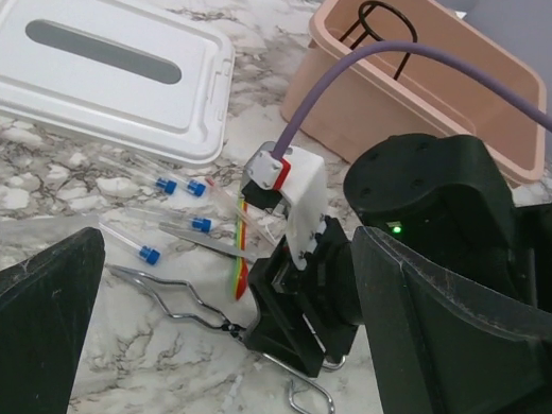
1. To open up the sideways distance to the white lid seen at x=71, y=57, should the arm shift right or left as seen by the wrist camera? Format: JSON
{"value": "right"}
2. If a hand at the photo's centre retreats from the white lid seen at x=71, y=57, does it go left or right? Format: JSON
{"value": "right"}
